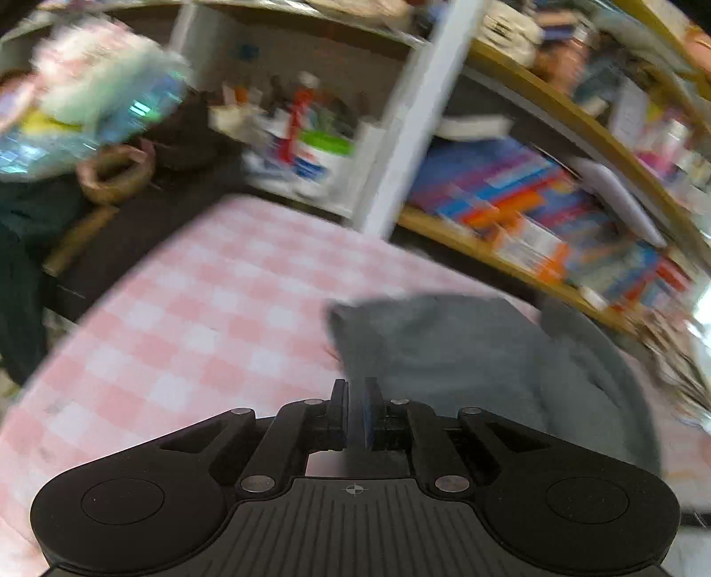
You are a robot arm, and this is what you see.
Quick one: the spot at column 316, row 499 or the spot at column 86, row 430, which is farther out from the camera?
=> The spot at column 86, row 430.
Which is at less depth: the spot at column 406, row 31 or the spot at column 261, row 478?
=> The spot at column 261, row 478.
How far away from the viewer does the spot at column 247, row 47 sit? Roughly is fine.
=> 54 cm.
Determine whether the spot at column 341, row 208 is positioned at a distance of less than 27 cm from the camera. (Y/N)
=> N.
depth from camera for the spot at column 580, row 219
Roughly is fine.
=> 51 cm.
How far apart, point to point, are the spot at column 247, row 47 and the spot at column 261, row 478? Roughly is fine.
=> 81 cm.
